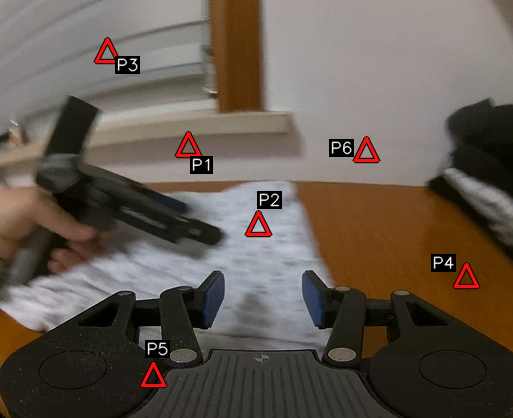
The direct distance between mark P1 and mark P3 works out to 302mm.
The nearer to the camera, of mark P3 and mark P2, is mark P2.
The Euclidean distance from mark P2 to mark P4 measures 219mm.
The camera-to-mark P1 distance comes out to 443mm.
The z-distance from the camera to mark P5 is 50mm.
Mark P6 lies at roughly 414mm from the camera.
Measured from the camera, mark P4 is 191mm away.
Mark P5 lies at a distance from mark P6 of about 440mm.
